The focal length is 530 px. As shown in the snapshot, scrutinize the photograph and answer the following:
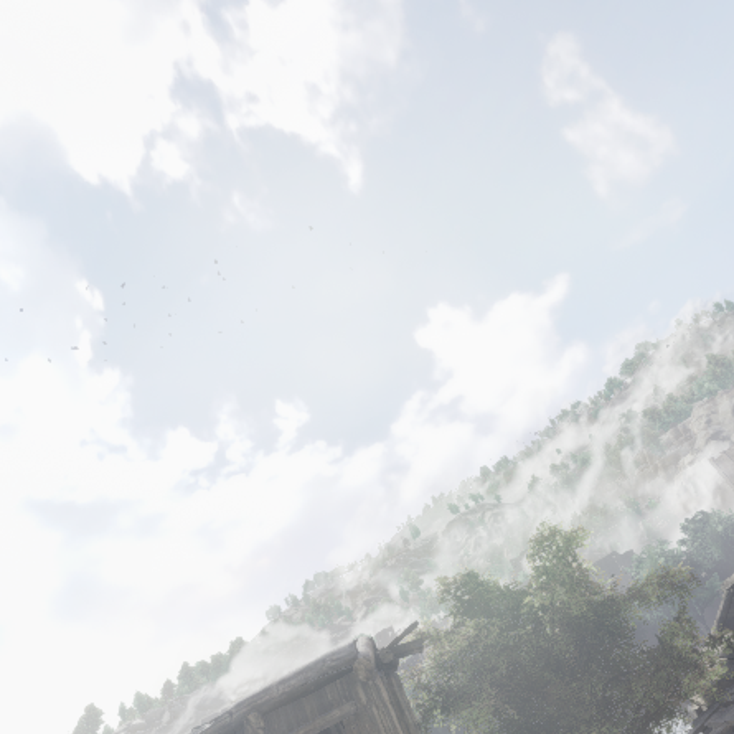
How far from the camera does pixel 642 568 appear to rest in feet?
188

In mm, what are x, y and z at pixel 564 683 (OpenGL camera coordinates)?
(7615, -11935, -20343)

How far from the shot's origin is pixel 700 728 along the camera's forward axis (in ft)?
61.3

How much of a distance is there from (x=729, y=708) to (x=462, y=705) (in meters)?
9.19

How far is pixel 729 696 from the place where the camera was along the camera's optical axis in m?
18.5

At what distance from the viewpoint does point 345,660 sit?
35.9ft

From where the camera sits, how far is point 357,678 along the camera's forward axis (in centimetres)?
1082

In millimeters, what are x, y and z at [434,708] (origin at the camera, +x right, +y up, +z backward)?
(2978, -14279, -22952)

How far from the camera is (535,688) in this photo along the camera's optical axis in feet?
65.7

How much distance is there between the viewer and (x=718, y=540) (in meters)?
60.7

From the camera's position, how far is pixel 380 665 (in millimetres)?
12708

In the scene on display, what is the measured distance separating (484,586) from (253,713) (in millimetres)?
16152

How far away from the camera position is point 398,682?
1330cm

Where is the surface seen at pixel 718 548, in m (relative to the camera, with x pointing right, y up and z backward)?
(40.38, -20.54, -59.35)
